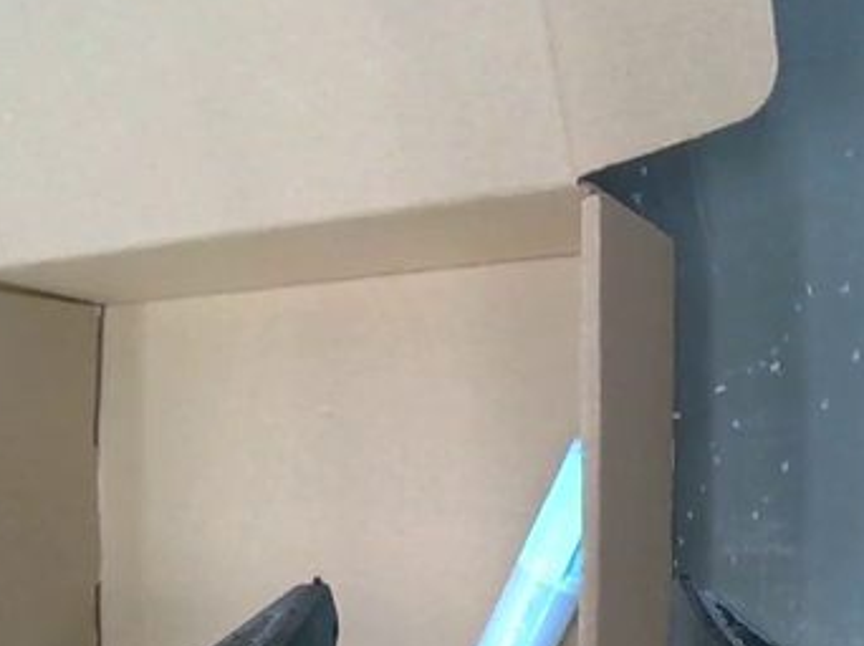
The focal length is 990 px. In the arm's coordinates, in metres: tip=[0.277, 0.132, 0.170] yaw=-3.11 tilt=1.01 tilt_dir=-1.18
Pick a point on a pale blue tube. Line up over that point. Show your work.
Pale blue tube: at (519, 634)
Spot straight below the gripper: (769, 560)
Error right in the image ≈ -0.072 m
Error up in the image ≈ -0.024 m
Image right, in the arm's axes = (cos(yaw), sin(yaw)) = (cos(-3.11), sin(-3.11)) = (-1.000, -0.032)
Image up, in the arm's axes = (-sin(yaw), cos(yaw)) = (0.032, -1.000)
Move = error right * image right + error up * image up = -0.072 * (-1.000, -0.032) + (-0.024) * (0.032, -1.000) = (0.071, 0.026) m
Goal = tip + move = (0.277, 0.132) + (0.071, 0.026) = (0.348, 0.158) m
Length of the move = sqrt(0.071^2 + 0.026^2) = 0.076 m
Lined up before moving (within 0.02 m)? 0.076 >= 0.02, so no
